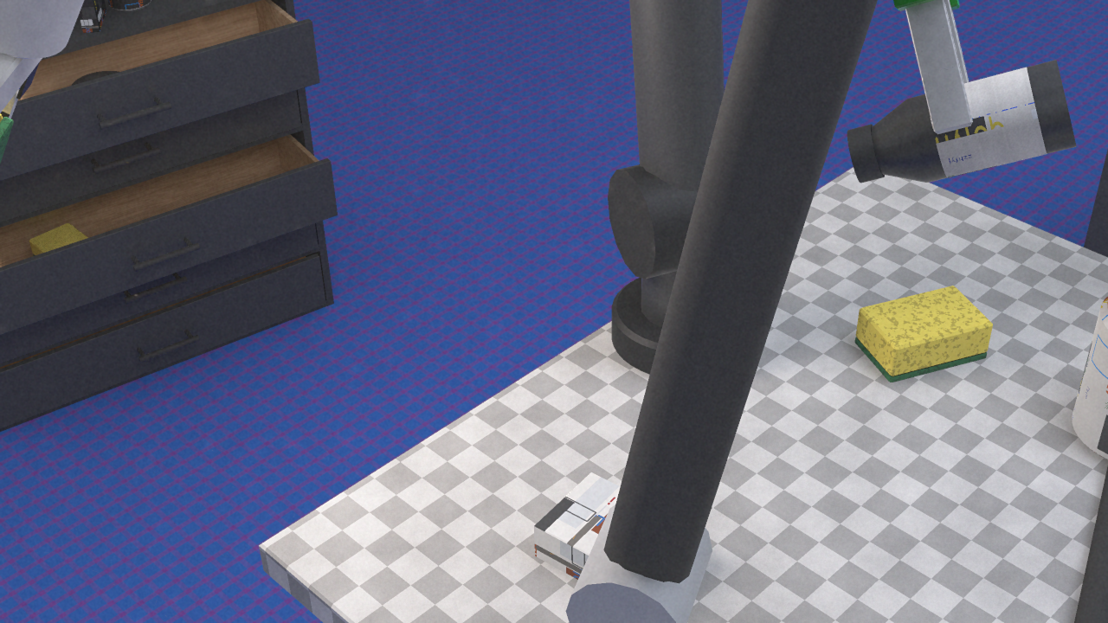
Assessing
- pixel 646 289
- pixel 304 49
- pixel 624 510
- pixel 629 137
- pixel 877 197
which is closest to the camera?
pixel 624 510

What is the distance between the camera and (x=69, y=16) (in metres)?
0.757

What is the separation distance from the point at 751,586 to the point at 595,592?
20.6 centimetres

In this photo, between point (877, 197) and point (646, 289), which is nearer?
point (646, 289)

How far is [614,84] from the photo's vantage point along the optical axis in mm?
3378

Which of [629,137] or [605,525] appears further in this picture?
[629,137]

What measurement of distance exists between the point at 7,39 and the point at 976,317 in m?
0.768

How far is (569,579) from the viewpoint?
3.242 feet

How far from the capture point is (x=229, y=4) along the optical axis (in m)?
2.263

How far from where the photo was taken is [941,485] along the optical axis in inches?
41.59

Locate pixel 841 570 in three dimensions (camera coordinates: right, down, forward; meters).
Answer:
(0.200, 0.180, 0.990)

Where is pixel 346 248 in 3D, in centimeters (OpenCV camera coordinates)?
(-41.2, -12.5, 283.6)

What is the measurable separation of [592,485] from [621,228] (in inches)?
8.82

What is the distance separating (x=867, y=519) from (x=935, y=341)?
0.186 m

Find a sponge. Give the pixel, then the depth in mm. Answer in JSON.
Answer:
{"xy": [923, 333], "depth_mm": 1145}

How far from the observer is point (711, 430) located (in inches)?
28.80

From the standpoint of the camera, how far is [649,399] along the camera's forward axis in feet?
2.437

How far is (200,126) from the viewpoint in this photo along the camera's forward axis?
2.327m
